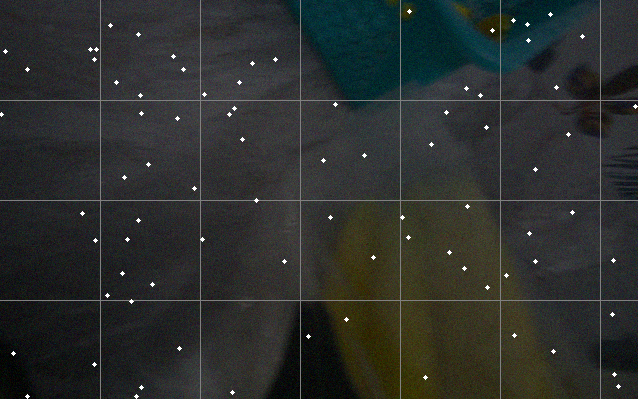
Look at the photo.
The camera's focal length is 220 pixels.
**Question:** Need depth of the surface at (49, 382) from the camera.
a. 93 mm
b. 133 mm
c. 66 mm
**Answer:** a

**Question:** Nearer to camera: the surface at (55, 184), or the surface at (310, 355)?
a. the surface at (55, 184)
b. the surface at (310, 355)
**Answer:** b

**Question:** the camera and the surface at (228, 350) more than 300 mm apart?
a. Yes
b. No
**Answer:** b

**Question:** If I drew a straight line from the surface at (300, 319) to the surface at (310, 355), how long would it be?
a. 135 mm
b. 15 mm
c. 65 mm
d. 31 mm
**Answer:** b

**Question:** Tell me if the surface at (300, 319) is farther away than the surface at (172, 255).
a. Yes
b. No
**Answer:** b

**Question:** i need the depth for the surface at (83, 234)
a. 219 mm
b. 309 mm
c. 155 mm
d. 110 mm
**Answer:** d

